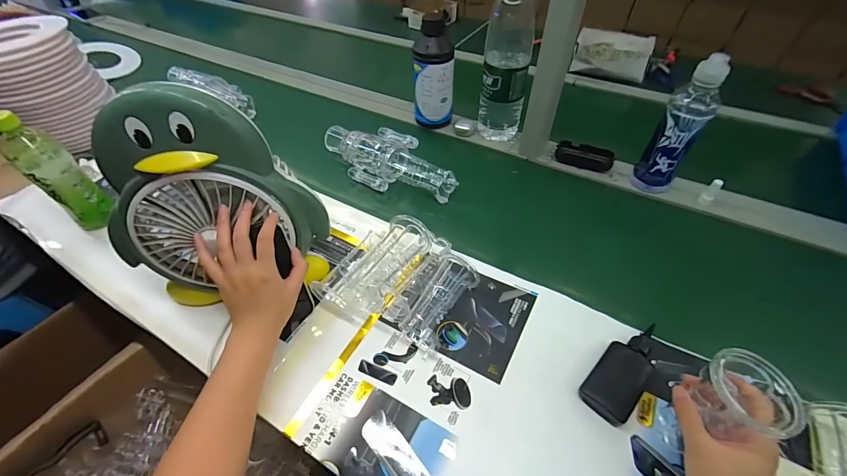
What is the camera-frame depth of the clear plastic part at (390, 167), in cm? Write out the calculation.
Edges: (327, 150), (454, 175)
Real size across the line of sight ≈ 25.7 cm
Size in the image = √((454 − 327)² + (175 − 150)²) = 129 px
Focal length ≈ 360 px
Depth = focal length × real size ÷ size in the image = 360 × 25.7 ÷ 129 = 71.7 cm
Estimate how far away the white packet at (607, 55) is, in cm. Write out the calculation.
Edges: (574, 49), (649, 60)
Real size across the line of sight ≈ 22.0 cm
Size in the image = √((649 − 574)² + (60 − 49)²) = 76 px
Depth = focal length × real size ÷ size in the image = 360 × 22.0 ÷ 76 = 104.2 cm
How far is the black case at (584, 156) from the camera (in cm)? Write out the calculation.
Edges: (554, 150), (613, 163)
Real size across the line of sight ≈ 12.6 cm
Size in the image = √((613 − 554)² + (163 − 150)²) = 60 px
Depth = focal length × real size ÷ size in the image = 360 × 12.6 ÷ 60 = 75.6 cm
